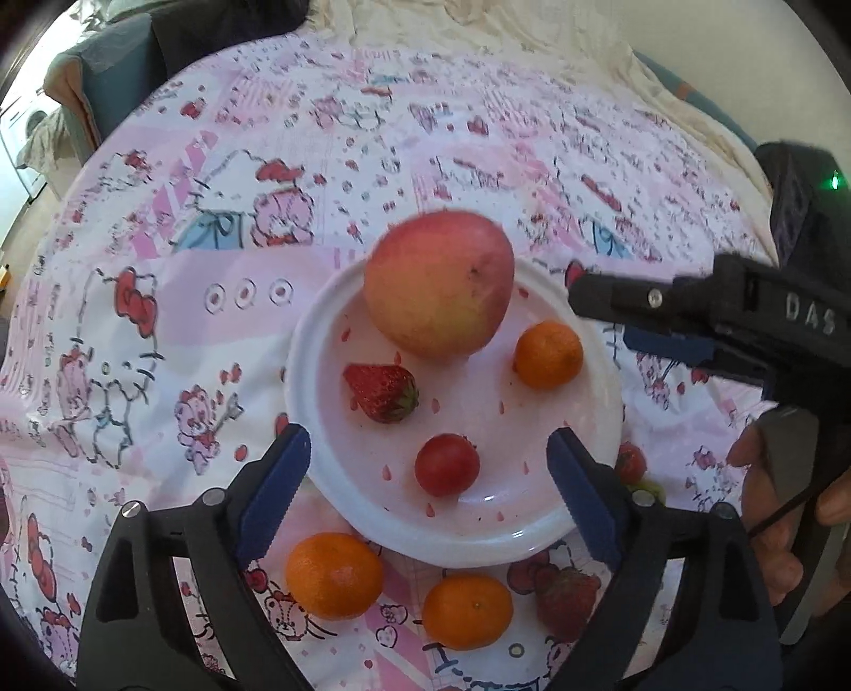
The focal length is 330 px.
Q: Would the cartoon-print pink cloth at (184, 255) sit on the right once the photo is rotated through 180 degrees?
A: Yes
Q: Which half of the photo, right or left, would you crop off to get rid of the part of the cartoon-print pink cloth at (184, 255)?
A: Left
